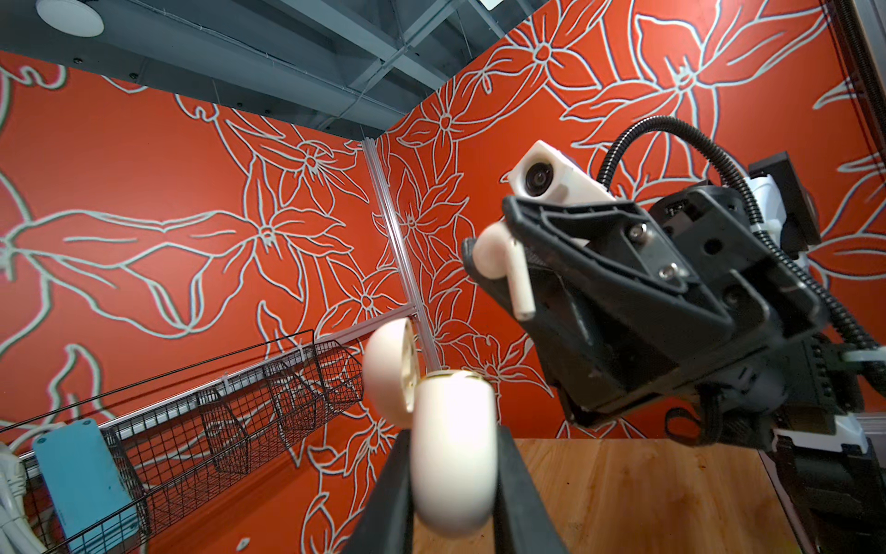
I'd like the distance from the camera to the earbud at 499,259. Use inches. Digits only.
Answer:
4
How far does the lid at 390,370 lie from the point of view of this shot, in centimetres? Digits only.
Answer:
8
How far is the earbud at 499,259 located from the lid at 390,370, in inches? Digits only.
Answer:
2
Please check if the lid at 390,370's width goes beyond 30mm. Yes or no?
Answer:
No.
